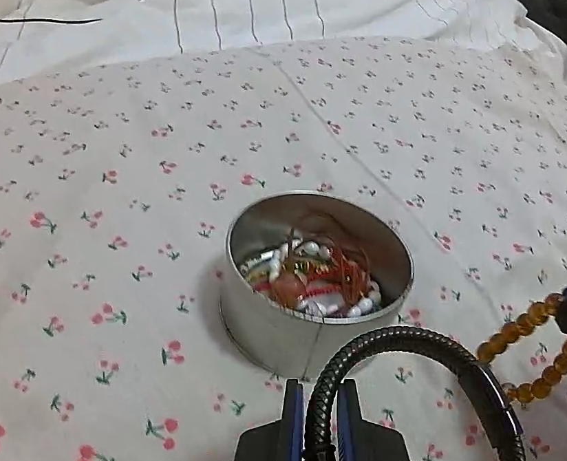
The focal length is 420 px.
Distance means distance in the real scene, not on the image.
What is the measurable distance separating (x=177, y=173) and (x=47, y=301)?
0.458 feet

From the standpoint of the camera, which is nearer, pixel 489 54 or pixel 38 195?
pixel 38 195

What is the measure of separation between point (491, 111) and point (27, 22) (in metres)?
0.647

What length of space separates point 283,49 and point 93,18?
27.5cm

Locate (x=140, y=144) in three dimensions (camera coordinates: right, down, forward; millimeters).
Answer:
(-115, -71, 326)

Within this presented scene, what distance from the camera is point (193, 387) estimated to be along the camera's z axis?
0.192 metres

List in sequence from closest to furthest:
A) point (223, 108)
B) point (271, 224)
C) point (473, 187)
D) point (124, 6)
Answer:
1. point (271, 224)
2. point (473, 187)
3. point (223, 108)
4. point (124, 6)

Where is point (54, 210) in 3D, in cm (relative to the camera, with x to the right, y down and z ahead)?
(-15.2, -1.7, 25.3)

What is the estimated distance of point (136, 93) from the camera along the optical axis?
0.375 metres

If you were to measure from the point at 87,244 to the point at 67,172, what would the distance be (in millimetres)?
75

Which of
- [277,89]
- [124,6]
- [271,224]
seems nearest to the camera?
[271,224]

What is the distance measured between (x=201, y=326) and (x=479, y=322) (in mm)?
171

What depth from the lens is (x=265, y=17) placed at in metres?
0.568

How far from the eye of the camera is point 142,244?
0.831ft

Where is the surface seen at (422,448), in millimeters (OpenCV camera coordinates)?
(71, 110, 187)

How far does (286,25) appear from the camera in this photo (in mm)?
578

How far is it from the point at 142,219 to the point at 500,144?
1.208 feet

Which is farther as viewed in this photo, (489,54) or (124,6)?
(489,54)

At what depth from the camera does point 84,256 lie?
0.238 m

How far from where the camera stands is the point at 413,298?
0.256 metres

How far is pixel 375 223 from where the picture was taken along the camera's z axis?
0.246m

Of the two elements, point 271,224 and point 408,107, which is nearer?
point 271,224

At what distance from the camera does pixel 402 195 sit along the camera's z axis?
1.060 feet
